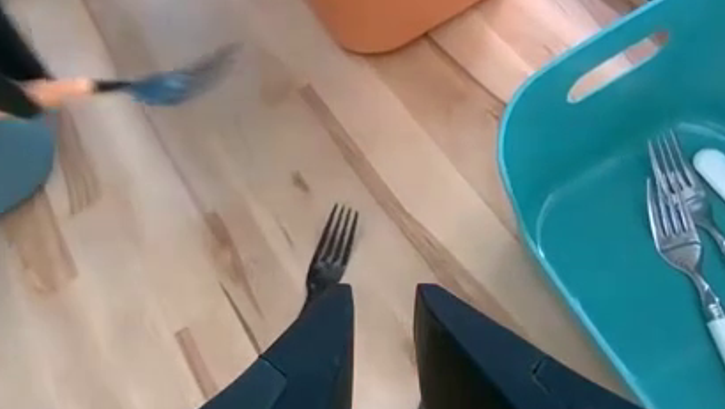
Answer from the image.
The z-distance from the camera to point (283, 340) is 7.9 cm.
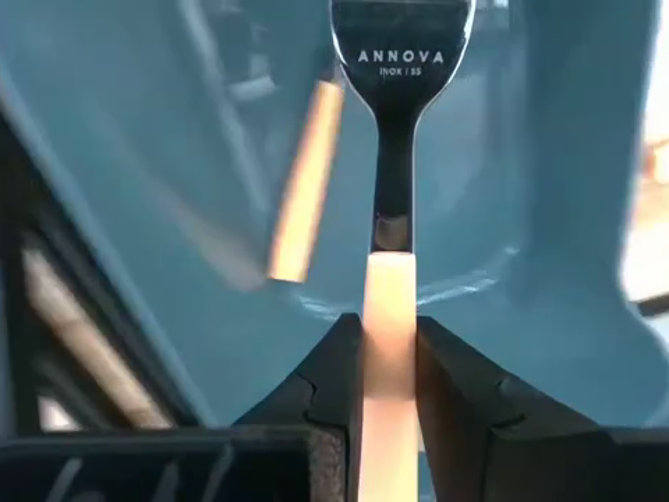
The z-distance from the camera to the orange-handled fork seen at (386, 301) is 9.5 cm.
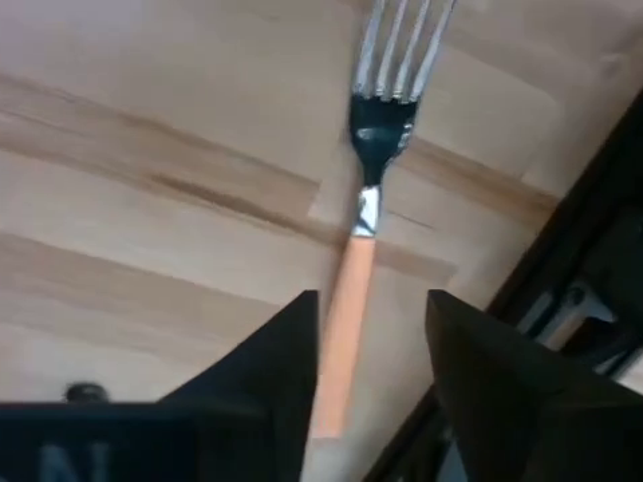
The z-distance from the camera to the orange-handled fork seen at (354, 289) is 17.9 cm.
